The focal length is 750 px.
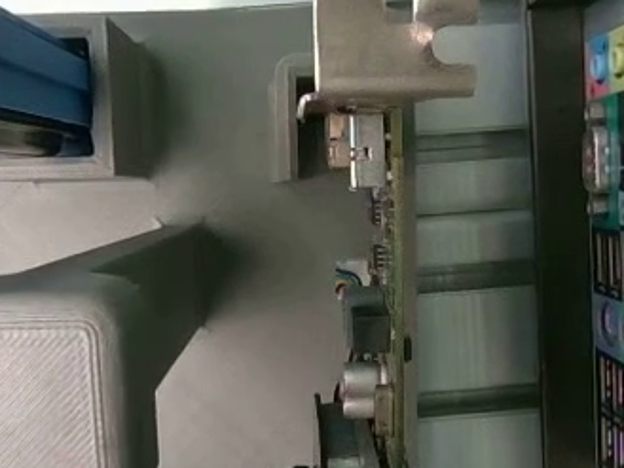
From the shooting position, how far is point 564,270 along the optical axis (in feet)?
0.70

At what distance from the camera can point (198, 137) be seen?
0.725 feet

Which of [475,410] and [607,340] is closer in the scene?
[607,340]

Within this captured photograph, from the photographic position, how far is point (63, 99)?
0.17 meters

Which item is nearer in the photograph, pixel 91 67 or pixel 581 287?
pixel 91 67

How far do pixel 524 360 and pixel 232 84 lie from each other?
0.12 meters

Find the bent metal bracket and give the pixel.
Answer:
[367, 50]

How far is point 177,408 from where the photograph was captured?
227 mm

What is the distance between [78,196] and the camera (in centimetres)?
22.2

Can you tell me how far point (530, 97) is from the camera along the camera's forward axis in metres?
0.21

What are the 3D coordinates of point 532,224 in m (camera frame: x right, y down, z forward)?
(0.068, -0.003, 0.229)

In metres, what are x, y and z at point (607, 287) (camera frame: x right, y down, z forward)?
(0.081, 0.015, 0.201)

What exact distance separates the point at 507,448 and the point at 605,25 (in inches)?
5.11

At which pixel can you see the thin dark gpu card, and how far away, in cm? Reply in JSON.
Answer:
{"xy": [389, 326], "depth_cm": 14.9}

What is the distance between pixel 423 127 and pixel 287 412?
0.316ft

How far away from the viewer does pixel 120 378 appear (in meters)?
0.09

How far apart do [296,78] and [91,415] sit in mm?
117

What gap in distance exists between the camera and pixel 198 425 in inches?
8.96

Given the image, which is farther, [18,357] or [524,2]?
[524,2]
